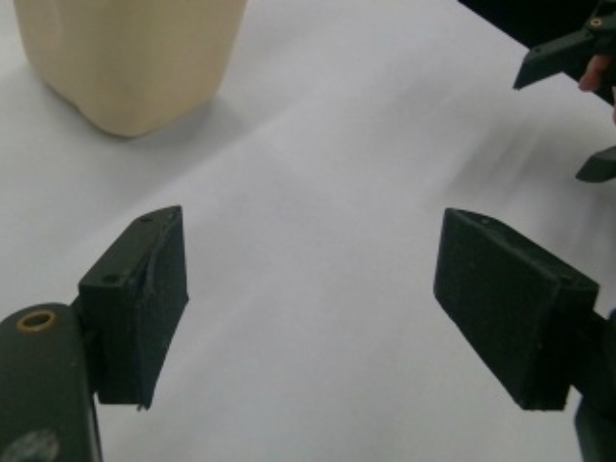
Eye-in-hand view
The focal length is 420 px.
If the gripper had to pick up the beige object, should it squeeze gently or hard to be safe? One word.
Gently
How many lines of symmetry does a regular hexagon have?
A regular hexagon has six lines of symmetry.
Based on this photo, what's the distance between the white desk at <324, 193> and point <66, 149>? Give it in inches.
approx. 5.4 inches
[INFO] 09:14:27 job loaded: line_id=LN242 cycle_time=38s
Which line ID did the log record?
Line ID LN242
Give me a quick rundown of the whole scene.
Two dark gripper jaws are open over a mostly bare white surface. A beige object with rounded corners sits at the upper left, partly cut off by the frame. At the right edge there are more dark gripper-like fingers, with a bit of what looks like a person's hand next to them.
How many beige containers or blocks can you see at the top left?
There is one beige object at the top left.
